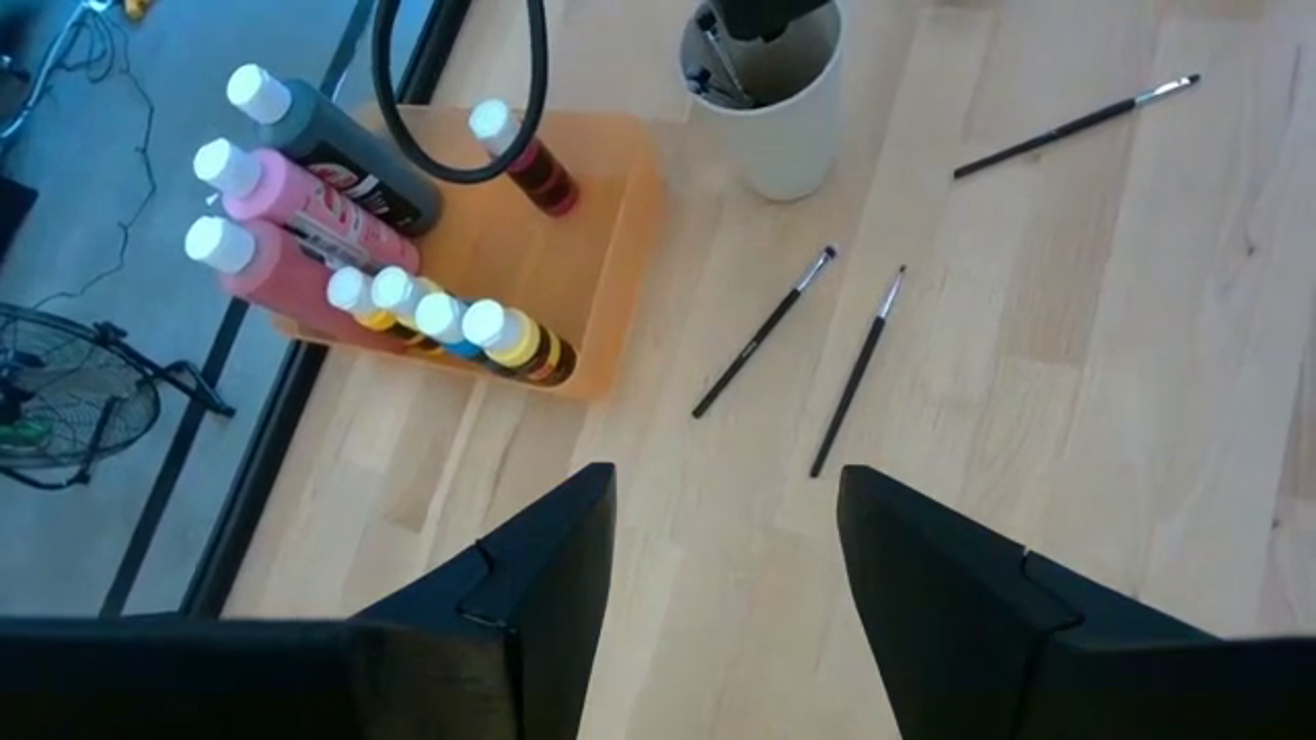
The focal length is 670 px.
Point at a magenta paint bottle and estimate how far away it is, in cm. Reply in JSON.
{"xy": [276, 194], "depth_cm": 40.2}
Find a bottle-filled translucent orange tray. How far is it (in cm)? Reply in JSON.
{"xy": [556, 266], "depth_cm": 49.1}
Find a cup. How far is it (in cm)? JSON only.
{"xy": [778, 136], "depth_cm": 35.8}
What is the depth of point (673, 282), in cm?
45.8
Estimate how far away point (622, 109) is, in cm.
50.7
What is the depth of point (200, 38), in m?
2.17
